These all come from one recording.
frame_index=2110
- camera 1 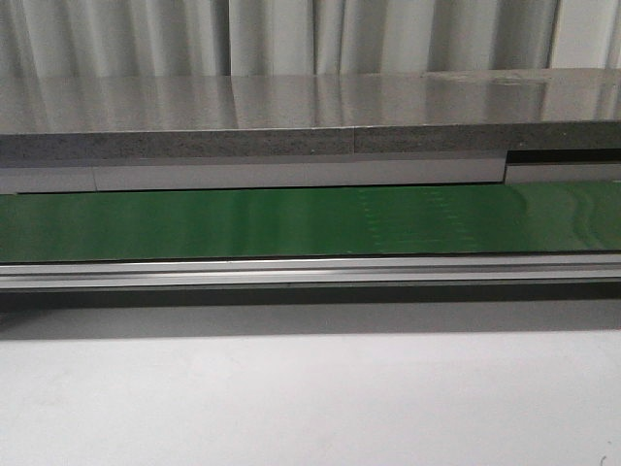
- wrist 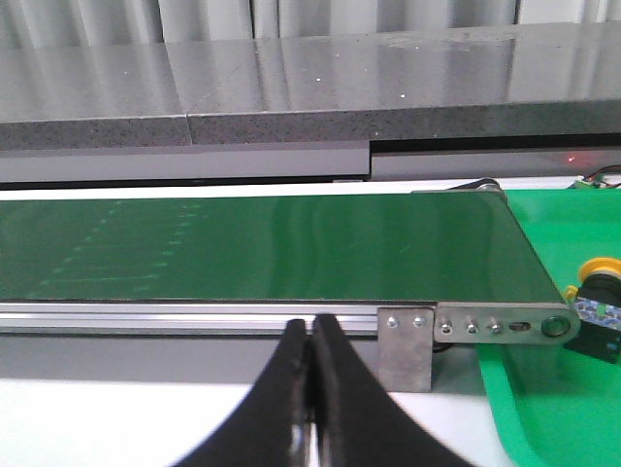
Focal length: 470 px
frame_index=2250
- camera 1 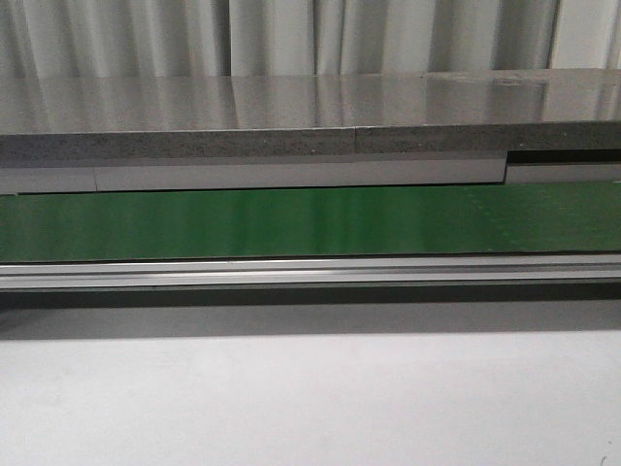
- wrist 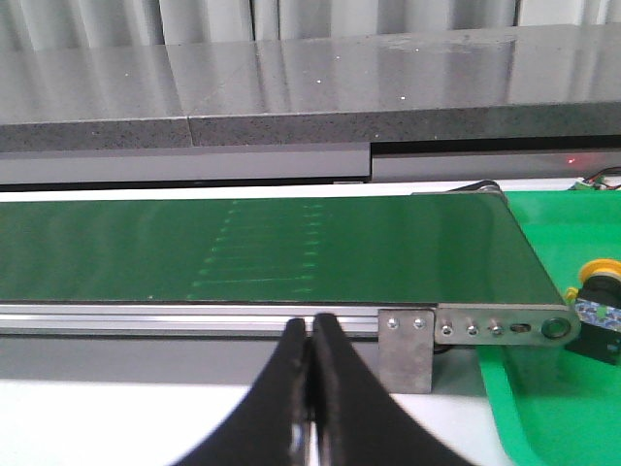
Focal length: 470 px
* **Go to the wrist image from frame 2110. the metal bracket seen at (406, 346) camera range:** 0.296 meters.
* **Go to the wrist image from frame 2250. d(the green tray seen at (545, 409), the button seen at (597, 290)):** 0.105 meters.
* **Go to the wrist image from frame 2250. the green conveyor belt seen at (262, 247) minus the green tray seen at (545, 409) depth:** 0.068 meters.
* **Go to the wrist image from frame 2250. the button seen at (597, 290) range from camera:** 0.343 meters.
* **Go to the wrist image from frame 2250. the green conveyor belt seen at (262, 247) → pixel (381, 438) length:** 0.296 meters.
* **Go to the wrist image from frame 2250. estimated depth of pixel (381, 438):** 0.067 meters.
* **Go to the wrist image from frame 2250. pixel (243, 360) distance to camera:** 0.354 meters.
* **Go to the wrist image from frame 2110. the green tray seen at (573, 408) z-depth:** 0.288 meters.
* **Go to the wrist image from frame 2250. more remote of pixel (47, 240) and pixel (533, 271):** Pixel (47, 240).
